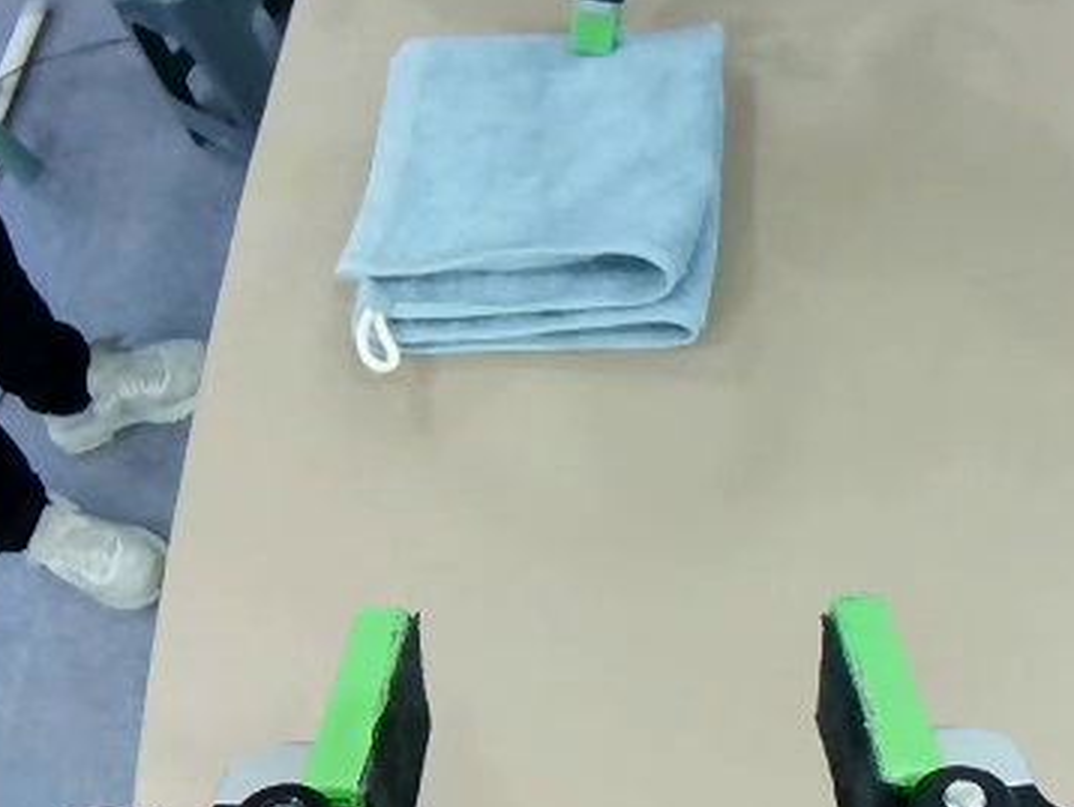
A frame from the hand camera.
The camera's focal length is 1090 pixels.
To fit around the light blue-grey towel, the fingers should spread 177 mm.
